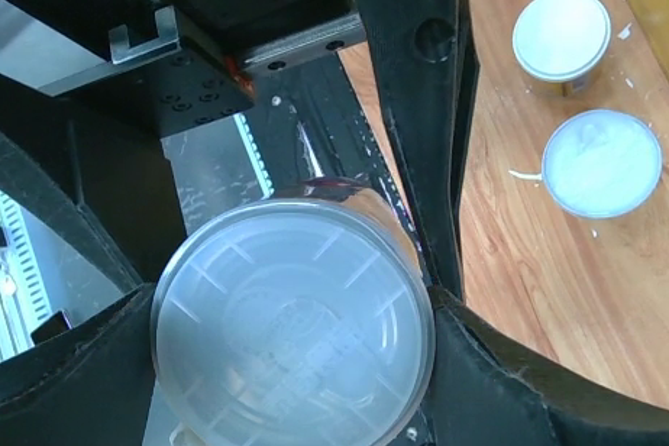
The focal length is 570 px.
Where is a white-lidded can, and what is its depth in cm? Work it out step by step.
Location: (561, 36)
Endpoints: (517, 20), (601, 59)
Span in pixels = sqrt((601 - 517)^2 + (59 - 20)^2) = 93 px
Actual span ≈ 6.7 cm
Distance from the camera = focal length * actual span / span in pixels = 570 * 6.7 / 93 = 41.1 cm
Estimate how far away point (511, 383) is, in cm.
8.2
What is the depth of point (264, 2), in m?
0.133
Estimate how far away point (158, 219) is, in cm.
17.8
